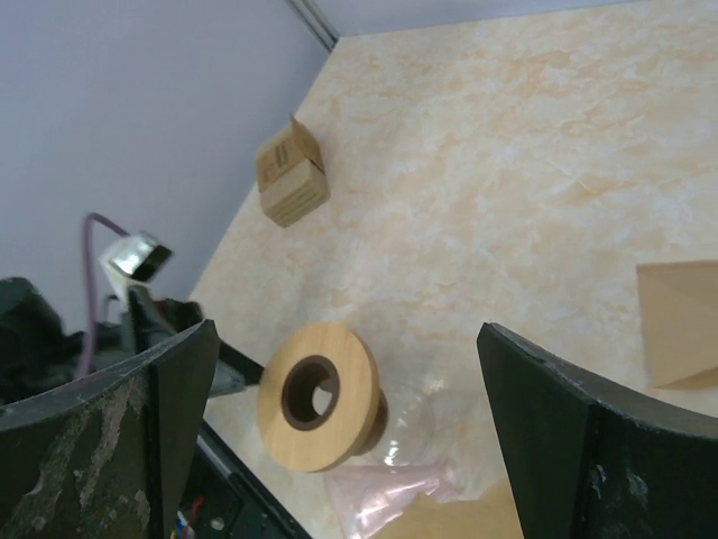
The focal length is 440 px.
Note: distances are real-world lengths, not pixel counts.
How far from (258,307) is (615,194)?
485 mm

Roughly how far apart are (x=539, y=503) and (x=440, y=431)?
348 millimetres

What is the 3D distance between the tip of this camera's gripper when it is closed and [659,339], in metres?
0.310

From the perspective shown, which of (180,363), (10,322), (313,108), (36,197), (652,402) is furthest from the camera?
(313,108)

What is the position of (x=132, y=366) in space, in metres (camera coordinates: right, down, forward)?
(-0.052, 0.021, 0.100)

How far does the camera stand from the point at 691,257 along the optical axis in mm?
372

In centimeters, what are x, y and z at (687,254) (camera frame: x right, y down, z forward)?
(28.3, -1.6, 37.4)

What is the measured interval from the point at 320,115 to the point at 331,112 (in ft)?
0.088

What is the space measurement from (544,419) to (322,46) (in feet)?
3.095

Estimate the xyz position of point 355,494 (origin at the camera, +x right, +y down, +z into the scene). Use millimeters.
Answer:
(-4, 231, 456)

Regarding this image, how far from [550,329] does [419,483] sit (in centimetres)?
19.4

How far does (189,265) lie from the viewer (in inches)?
32.76

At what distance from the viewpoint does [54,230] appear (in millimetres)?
670

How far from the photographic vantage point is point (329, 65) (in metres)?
0.833

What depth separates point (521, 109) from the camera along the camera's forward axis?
0.537 meters

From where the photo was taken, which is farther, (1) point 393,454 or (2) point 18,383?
(1) point 393,454

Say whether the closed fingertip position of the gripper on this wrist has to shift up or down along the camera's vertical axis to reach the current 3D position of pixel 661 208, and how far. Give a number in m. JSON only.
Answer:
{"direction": "up", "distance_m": 0.080}

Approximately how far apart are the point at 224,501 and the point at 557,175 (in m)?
0.546

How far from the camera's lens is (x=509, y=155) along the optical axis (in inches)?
20.46

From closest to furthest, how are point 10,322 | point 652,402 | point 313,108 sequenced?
1. point 652,402
2. point 10,322
3. point 313,108

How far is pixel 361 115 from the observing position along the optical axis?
2.341ft

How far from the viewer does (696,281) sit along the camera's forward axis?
35.4 centimetres

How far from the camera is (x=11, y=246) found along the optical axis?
2.101 feet

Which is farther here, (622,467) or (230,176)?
(230,176)

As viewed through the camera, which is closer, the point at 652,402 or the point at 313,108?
the point at 652,402

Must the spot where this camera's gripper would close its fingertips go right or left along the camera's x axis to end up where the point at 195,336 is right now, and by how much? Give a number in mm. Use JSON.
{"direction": "left", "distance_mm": 44}

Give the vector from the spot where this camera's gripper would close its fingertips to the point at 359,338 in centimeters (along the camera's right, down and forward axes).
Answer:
(0.4, 3.2, 20.6)
